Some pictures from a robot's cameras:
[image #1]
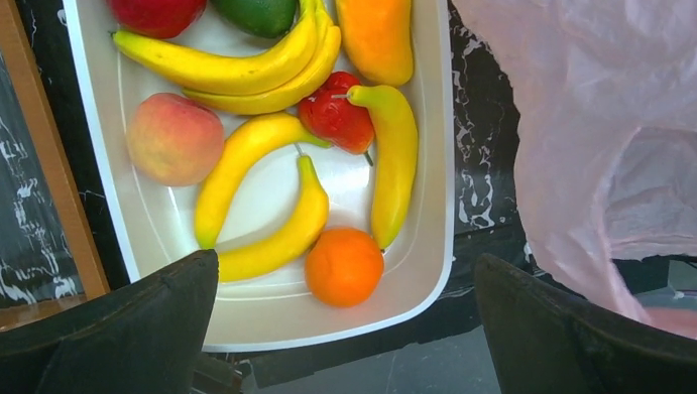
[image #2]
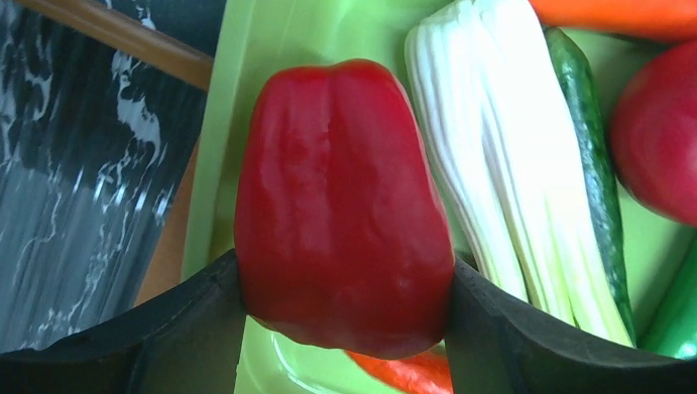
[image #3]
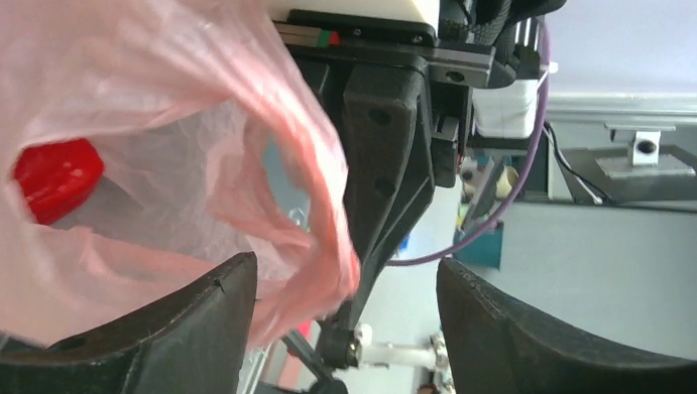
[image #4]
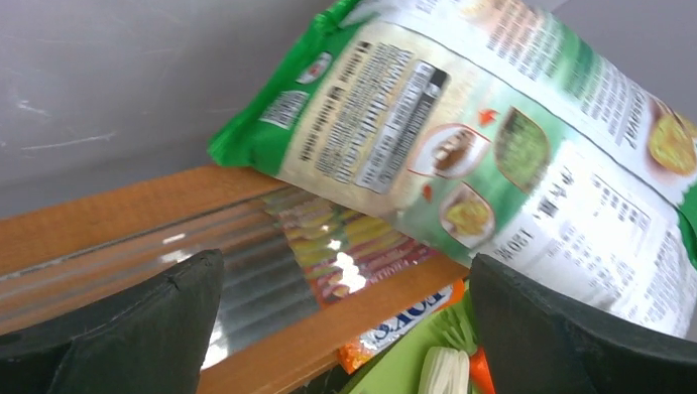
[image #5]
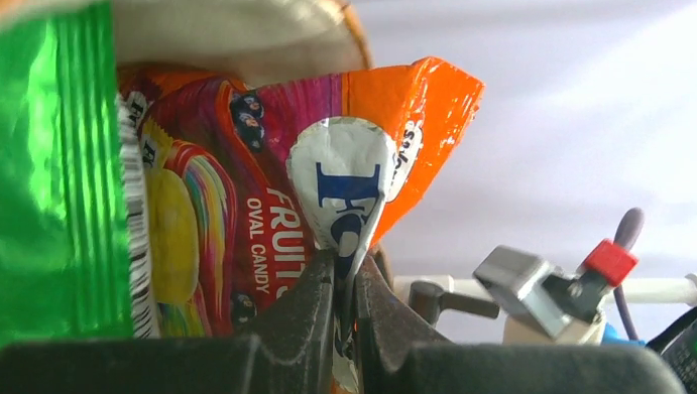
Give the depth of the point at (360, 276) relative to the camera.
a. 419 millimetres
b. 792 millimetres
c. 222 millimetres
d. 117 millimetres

d

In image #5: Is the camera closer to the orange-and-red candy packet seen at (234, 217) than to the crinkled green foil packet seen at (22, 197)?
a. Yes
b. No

b

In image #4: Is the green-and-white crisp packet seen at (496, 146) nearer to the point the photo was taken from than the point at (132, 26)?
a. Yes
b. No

a

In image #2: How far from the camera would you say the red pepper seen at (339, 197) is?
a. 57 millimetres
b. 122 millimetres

b

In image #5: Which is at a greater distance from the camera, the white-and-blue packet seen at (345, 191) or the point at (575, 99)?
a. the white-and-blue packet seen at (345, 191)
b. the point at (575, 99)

b

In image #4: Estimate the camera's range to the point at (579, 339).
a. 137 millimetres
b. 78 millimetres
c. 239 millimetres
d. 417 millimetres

b

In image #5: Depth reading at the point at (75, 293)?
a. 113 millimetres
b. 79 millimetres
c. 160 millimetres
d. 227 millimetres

a

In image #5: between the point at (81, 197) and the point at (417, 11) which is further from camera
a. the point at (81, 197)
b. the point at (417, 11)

b

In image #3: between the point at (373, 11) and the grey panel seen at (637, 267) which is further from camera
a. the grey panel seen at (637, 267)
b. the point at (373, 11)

a

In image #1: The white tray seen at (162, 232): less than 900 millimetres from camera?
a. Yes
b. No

a

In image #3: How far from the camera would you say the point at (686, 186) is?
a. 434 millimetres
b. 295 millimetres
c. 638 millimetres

c

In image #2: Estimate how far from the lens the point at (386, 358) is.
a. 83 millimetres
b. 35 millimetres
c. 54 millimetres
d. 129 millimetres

d

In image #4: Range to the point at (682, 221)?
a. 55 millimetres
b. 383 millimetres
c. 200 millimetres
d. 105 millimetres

c

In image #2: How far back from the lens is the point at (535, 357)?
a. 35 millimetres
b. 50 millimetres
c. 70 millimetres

c

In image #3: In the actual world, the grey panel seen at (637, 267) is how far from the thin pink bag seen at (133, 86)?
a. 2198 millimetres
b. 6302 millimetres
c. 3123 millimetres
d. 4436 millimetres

c

